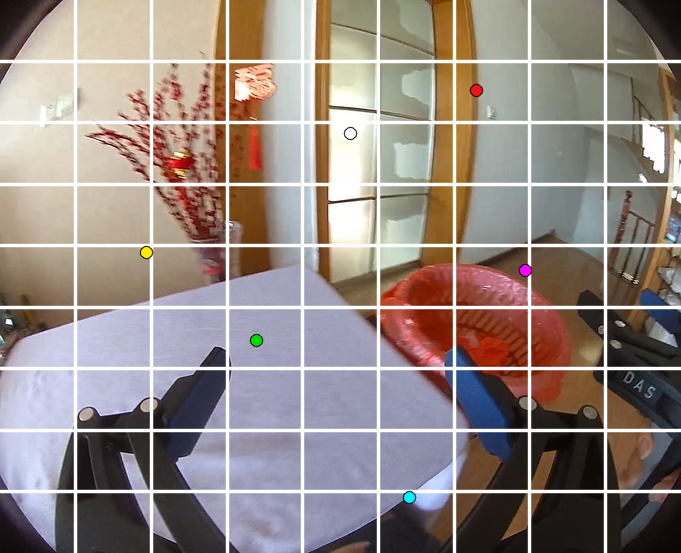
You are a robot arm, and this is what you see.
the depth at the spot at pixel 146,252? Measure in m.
0.732 m
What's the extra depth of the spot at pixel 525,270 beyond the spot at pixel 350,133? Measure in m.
0.752 m
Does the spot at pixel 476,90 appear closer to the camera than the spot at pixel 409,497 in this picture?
no
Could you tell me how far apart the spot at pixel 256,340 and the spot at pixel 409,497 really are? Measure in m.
0.233 m
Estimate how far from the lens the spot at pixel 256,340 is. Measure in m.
0.292 m
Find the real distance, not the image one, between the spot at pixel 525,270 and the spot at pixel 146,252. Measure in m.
2.676 m
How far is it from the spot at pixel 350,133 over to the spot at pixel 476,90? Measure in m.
0.839 m
